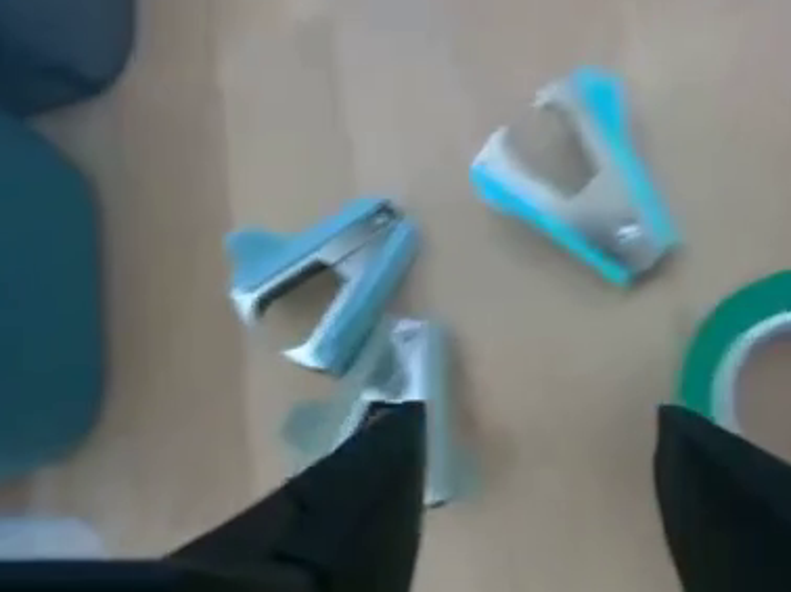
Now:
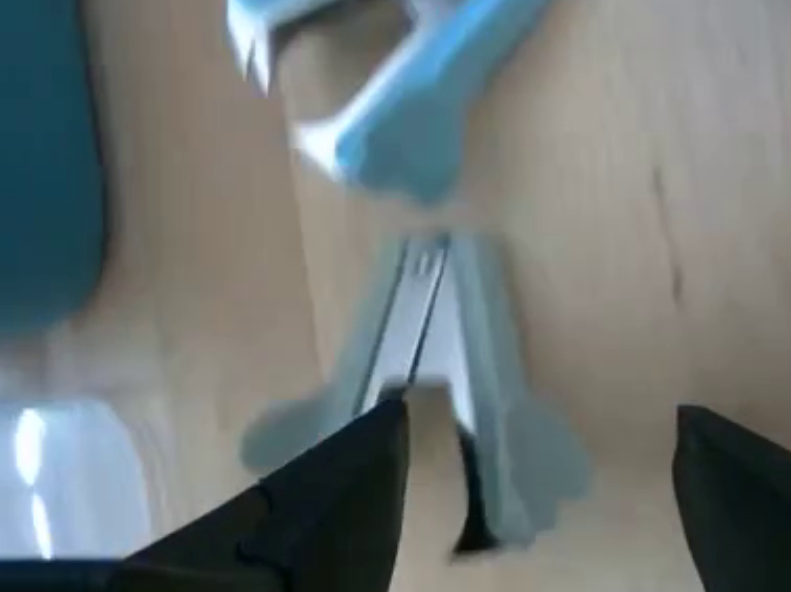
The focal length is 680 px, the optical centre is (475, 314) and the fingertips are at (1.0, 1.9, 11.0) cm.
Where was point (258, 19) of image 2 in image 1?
[250, 298]
